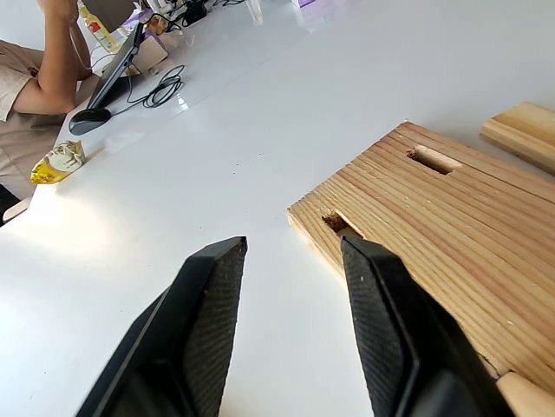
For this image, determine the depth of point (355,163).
22.0 centimetres

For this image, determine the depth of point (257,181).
30.0 centimetres

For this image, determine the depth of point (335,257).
17.4 centimetres

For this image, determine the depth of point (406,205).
17.8 centimetres

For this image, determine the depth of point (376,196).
19.1 centimetres

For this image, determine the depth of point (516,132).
19.2 centimetres

